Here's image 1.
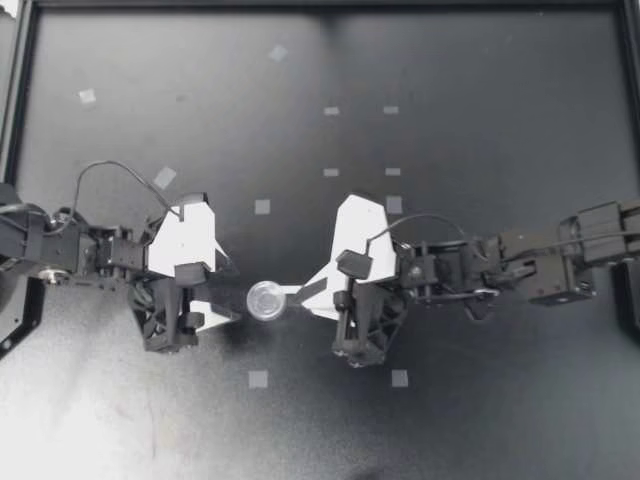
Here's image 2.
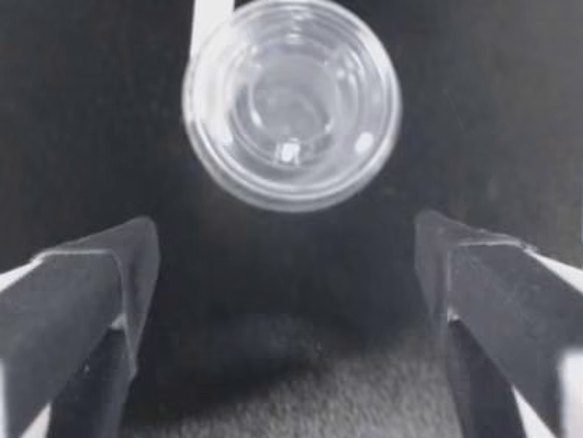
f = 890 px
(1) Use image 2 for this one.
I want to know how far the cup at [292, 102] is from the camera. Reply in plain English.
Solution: The distance between the lens and the cup at [292, 102] is 21 cm.
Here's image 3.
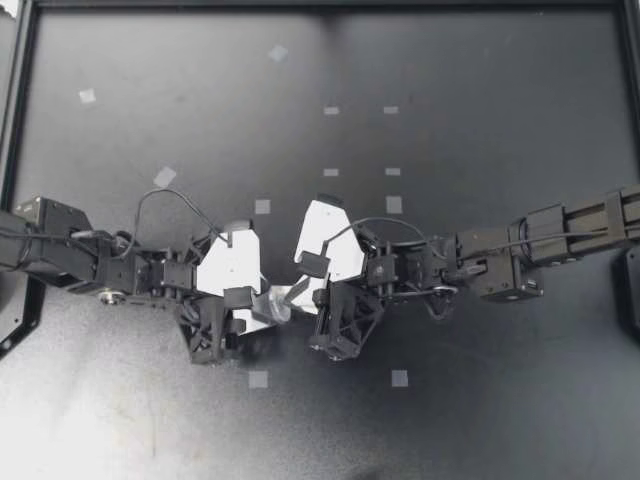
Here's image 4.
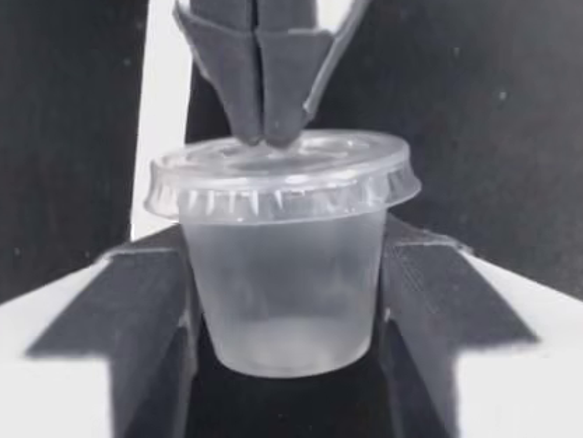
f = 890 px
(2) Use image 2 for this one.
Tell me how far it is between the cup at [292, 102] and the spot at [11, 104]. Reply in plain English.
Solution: A straight line from the cup at [292, 102] to the spot at [11, 104] would be 7 cm long.
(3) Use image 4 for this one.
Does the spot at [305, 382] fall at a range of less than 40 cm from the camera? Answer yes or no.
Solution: yes
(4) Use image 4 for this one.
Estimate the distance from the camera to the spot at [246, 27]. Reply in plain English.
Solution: The depth of the spot at [246, 27] is 12 cm.
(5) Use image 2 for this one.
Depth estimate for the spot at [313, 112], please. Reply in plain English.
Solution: In camera coordinates, the spot at [313, 112] has a depth of 21 cm.
